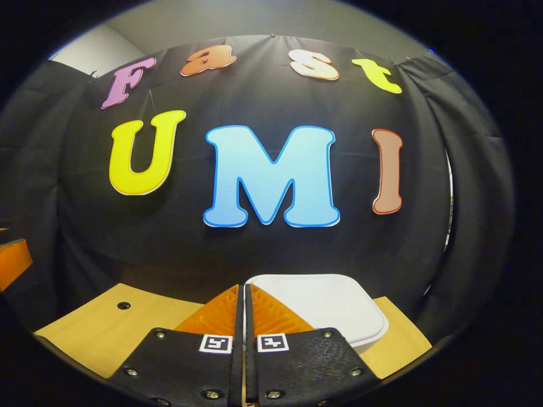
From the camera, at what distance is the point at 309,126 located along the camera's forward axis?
1.591 feet

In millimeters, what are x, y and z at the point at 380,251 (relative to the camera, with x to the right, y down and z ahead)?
(409, 189, 554)

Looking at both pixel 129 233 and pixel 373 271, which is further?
pixel 373 271

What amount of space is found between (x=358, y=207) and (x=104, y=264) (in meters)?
0.969

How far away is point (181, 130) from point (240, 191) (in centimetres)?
29.1

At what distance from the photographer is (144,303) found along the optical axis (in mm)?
457

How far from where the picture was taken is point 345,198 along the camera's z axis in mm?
504

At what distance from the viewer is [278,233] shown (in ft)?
1.634

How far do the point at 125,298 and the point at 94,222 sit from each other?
1.211ft

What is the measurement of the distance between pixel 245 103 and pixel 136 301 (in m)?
0.905

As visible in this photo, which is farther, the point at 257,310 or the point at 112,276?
the point at 112,276

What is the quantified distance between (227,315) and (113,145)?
2.236 ft

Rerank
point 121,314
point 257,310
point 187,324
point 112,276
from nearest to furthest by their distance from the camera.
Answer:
1. point 187,324
2. point 257,310
3. point 121,314
4. point 112,276

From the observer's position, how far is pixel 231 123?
47.8 cm

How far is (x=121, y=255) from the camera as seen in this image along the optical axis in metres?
0.475

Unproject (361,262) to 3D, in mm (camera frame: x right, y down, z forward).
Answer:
(323, 227, 550)

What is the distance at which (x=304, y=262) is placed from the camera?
0.521 metres

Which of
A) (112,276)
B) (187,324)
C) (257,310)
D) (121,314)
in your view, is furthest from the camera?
(112,276)

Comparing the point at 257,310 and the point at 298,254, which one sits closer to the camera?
the point at 257,310

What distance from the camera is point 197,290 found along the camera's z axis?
1.731 feet

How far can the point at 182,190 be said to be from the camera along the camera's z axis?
1.556ft

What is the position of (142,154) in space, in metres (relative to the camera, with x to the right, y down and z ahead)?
(-0.404, -0.185, 0.451)

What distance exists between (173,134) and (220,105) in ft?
0.591
